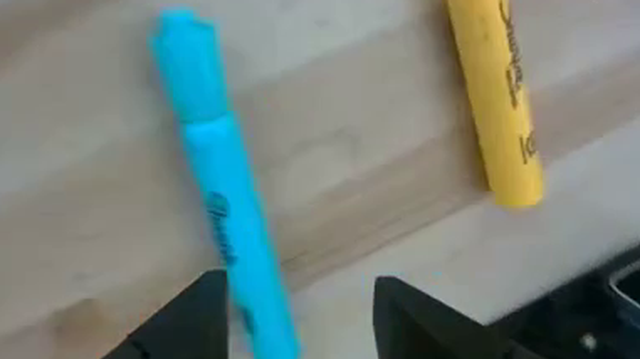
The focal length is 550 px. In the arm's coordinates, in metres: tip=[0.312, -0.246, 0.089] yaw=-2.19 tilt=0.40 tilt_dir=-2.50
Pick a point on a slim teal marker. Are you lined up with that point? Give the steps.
Slim teal marker: at (219, 232)
Where the gripper would land: (222, 190)
Offset right in the image ≈ 0.000 m
Offset up in the image ≈ -0.015 m
Image right, in the arm's axes = (cos(yaw), sin(yaw)) = (cos(-2.19), sin(-2.19)) = (-0.580, -0.814)
Image up, in the arm's axes = (-sin(yaw), cos(yaw)) = (0.814, -0.580)
Move = offset right × image right + offset up × image up = 0.000 × (-0.580, -0.814) + (-0.015) × (0.814, -0.580) = (-0.012, 0.009) m
Goal = tip + move = (0.312, -0.246) + (-0.012, 0.009) = (0.300, -0.237) m
Length of the move = √((-0.012)² + 0.009²) = 0.015 m
Lined up (within 0.02 m)? 0.015 < 0.02, so yes
